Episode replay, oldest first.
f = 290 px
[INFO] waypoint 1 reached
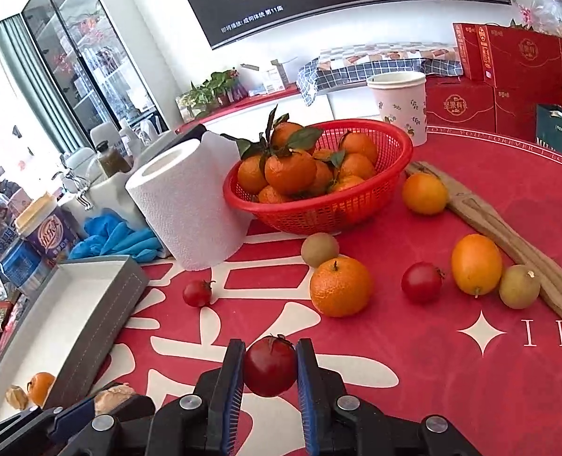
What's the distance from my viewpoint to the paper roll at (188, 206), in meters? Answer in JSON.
{"value_m": 0.221}
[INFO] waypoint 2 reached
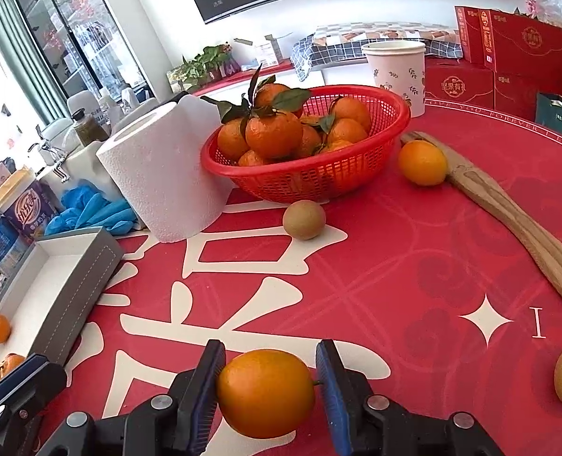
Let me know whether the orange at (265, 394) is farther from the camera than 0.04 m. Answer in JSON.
{"value": true}
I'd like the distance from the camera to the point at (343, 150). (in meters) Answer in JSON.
{"value_m": 0.158}
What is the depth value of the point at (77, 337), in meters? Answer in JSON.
{"value_m": 0.184}
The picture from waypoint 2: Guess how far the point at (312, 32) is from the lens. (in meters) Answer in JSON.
{"value_m": 1.408}
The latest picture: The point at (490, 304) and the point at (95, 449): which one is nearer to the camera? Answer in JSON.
{"value": "point at (95, 449)"}
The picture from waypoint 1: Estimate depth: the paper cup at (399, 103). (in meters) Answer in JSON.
{"value_m": 0.280}
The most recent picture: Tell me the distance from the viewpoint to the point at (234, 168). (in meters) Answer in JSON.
{"value_m": 0.179}
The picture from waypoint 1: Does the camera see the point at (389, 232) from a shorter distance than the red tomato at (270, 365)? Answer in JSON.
{"value": false}
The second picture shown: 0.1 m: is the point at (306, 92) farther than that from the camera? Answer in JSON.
{"value": true}
